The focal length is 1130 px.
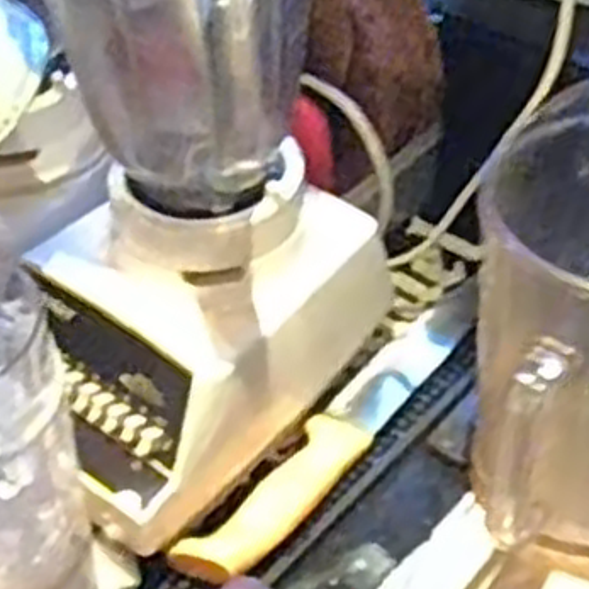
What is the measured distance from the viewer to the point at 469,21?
0.761 metres

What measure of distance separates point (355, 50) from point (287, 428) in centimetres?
23.3

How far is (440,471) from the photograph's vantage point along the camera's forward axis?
679 millimetres

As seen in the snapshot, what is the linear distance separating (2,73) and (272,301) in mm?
180

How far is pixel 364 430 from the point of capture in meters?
0.667

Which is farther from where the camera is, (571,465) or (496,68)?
(496,68)

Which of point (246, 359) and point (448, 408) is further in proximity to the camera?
point (448, 408)

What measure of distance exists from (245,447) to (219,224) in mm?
126

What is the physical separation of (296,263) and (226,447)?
104 mm

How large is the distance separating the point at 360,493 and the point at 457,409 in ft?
0.272

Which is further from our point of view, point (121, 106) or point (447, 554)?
point (447, 554)

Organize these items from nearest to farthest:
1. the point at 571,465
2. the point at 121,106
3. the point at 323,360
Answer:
1. the point at 121,106
2. the point at 571,465
3. the point at 323,360

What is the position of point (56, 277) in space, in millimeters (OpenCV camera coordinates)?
(-129, -9, 607)

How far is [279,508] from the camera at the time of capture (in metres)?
0.624

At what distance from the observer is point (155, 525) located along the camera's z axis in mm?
570

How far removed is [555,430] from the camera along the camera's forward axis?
57.9cm

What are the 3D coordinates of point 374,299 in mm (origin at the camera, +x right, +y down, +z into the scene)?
(47, 3, 680)

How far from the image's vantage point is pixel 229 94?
0.453 meters

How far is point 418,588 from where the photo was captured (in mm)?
612

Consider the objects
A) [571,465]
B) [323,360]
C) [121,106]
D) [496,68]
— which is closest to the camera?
[121,106]

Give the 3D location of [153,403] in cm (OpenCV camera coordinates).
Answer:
(-7.3, 5.7, 58.7)

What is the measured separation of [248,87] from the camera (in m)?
0.460

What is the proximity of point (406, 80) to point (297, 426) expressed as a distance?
232 millimetres
